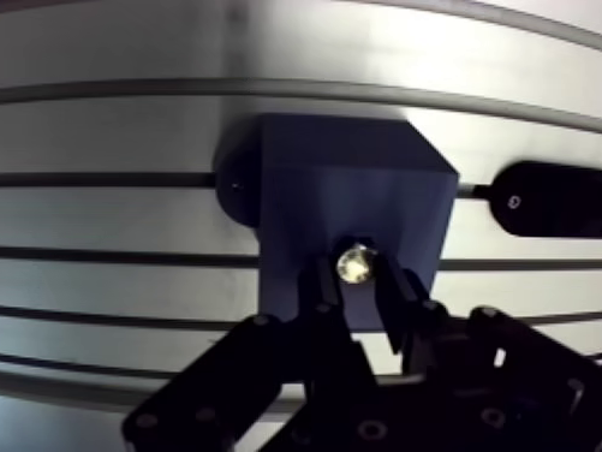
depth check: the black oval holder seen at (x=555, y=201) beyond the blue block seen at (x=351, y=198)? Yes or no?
Yes
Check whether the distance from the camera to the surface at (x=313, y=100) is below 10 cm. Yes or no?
No
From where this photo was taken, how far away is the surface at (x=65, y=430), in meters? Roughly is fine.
0.32 m
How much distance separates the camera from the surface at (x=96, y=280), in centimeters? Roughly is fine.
26 cm
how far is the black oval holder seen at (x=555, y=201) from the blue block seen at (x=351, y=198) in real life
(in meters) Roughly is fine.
0.14 m
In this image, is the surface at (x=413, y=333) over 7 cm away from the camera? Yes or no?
Yes
